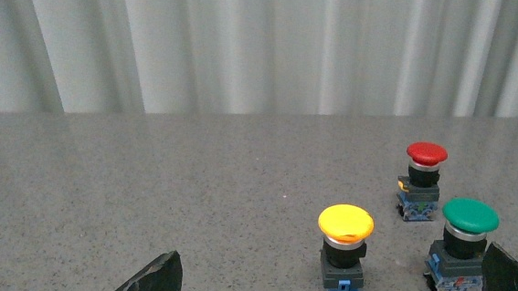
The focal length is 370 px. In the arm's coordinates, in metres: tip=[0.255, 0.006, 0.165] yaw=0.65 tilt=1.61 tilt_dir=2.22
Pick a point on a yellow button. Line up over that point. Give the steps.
Yellow button: pixel (348, 223)
Going straight down, the gripper lands: below the image
Gap right in the image ~ 0.030 m
Gap up in the image ~ 0.129 m
Image right, in the arm's axes = (cos(yaw), sin(yaw)) = (cos(0.65), sin(0.65)) = (0.796, 0.605)
Image up, in the arm's axes = (-sin(yaw), cos(yaw)) = (-0.605, 0.796)
Move = gap right * image right + gap up * image up = 0.030 * (0.796, 0.605) + 0.129 * (-0.605, 0.796) = (-0.054, 0.121) m
Target = tip + move = (0.255, 0.006) + (-0.054, 0.121) = (0.201, 0.127) m
Distance to move = sqrt((-0.054)**2 + 0.121**2) = 0.133 m
Lined up before the move (within 0.02 m)? 0.133 >= 0.02, so no
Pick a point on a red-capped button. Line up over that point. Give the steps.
Red-capped button: pixel (427, 154)
Going straight down, the gripper lands: below the image
Gap right in the image ~ 0.122 m
Gap up in the image ~ 0.243 m
Image right, in the arm's axes = (cos(yaw), sin(yaw)) = (cos(0.65), sin(0.65)) = (0.796, 0.605)
Image up, in the arm's axes = (-sin(yaw), cos(yaw)) = (-0.605, 0.796)
Move = gap right * image right + gap up * image up = 0.122 * (0.796, 0.605) + 0.243 * (-0.605, 0.796) = (-0.050, 0.267) m
Target = tip + move = (0.255, 0.006) + (-0.050, 0.267) = (0.205, 0.273) m
Distance to move = sqrt((-0.050)**2 + 0.267**2) = 0.272 m
Lined up before the move (within 0.02 m)? 0.272 >= 0.02, so no
